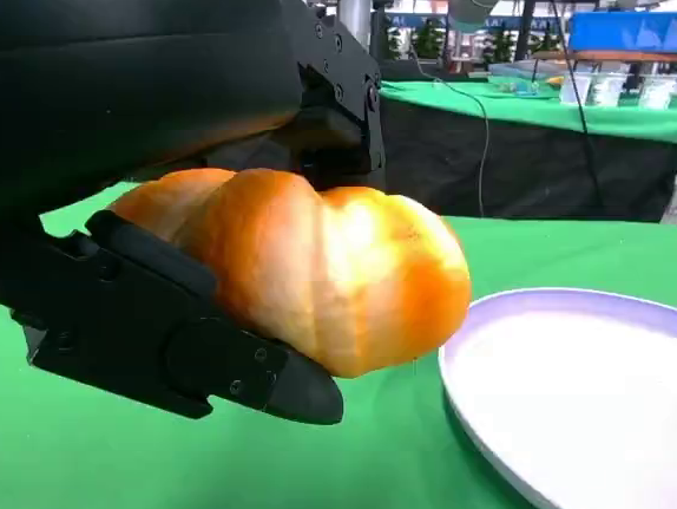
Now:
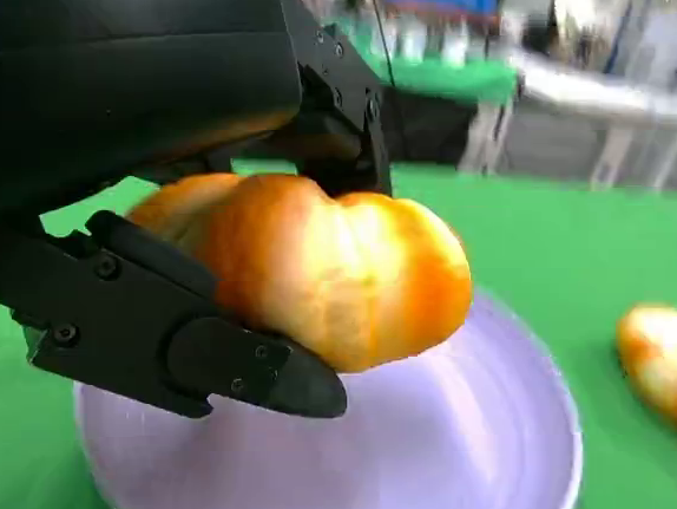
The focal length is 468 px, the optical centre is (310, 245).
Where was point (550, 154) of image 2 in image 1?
out of view
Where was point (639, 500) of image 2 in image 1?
out of view
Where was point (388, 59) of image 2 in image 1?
[580, 106]
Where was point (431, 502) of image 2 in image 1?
out of view
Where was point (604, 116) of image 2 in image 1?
out of view
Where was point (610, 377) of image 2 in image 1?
out of view
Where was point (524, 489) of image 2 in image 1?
out of view
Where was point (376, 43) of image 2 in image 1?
[567, 92]
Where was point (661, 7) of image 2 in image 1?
out of view
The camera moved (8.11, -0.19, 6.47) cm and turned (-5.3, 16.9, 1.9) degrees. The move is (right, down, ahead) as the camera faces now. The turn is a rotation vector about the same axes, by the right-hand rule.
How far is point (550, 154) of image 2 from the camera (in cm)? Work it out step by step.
Same point in image 1: out of view, so can't triangulate
Estimated depth ≈ 111.6 cm
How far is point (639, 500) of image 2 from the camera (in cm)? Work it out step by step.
Same point in image 1: out of view, so can't triangulate
Estimated depth ≈ 17.3 cm
